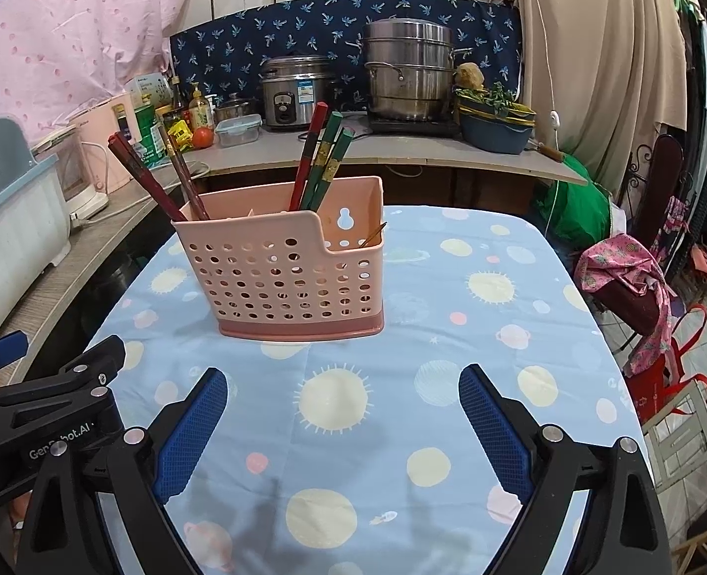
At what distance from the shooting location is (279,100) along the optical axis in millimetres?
810

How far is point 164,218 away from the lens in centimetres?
67.9

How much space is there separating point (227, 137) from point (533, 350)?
0.931m

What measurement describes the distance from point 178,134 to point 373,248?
100.0 cm

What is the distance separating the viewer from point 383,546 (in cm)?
16.1

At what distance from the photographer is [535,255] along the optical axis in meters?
0.412

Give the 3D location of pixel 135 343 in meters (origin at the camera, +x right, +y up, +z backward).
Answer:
(-0.271, -0.070, -0.309)

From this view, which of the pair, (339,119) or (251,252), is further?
(251,252)

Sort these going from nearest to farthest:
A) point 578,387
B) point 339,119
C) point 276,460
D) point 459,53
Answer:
1. point 339,119
2. point 276,460
3. point 578,387
4. point 459,53

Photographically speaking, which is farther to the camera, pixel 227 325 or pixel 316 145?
pixel 227 325

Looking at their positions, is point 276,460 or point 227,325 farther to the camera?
point 227,325

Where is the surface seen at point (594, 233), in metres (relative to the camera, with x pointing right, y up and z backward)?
(0.808, 0.180, -0.782)

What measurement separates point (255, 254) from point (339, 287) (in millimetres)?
79

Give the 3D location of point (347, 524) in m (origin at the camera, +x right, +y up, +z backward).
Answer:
(-0.003, -0.174, -0.177)

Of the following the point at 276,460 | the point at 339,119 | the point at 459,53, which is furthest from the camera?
the point at 459,53

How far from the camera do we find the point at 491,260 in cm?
40.2

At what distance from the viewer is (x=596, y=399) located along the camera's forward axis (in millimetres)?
226

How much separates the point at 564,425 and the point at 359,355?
21.5cm

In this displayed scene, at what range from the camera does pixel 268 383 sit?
0.273 m

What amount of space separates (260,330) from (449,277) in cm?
23.5

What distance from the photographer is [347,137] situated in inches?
6.72

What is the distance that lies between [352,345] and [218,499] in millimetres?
195

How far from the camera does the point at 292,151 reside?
2.354ft
